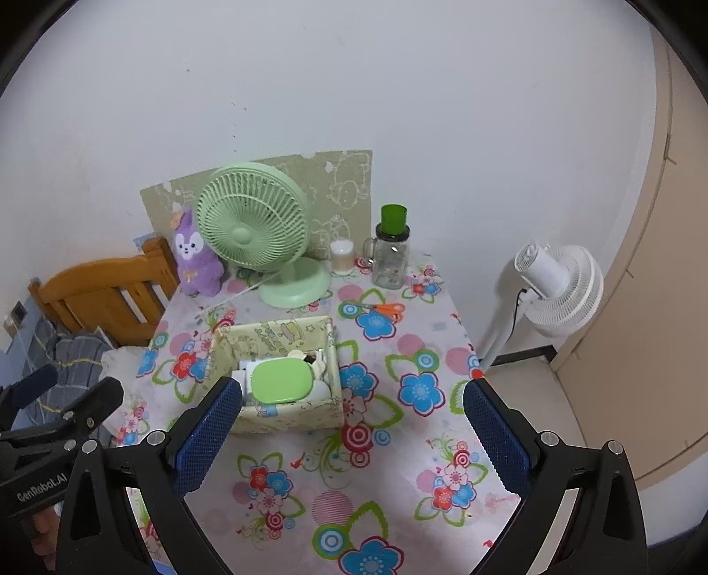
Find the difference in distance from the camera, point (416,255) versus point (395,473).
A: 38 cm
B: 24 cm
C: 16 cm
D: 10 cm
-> A
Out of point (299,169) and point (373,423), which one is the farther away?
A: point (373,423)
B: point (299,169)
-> B
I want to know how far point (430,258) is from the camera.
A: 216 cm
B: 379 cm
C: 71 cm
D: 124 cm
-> C
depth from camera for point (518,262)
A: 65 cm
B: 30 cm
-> A
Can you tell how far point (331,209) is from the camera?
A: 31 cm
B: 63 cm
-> B
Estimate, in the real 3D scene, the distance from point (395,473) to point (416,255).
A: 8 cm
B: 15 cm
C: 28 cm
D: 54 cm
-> D
